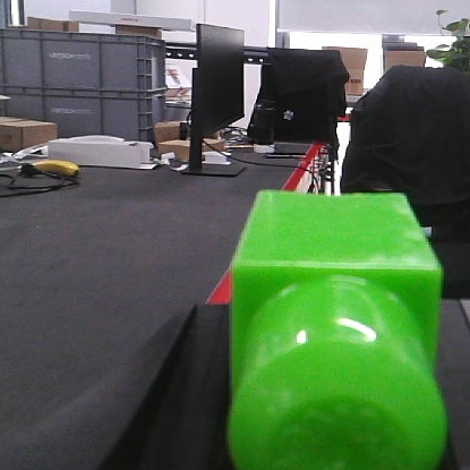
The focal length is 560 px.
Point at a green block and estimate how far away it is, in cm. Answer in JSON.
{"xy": [336, 261], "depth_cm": 8.5}
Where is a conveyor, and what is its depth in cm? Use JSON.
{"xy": [82, 261], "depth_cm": 92.2}
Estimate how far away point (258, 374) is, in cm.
7.4
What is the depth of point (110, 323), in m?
0.69
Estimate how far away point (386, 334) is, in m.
0.07
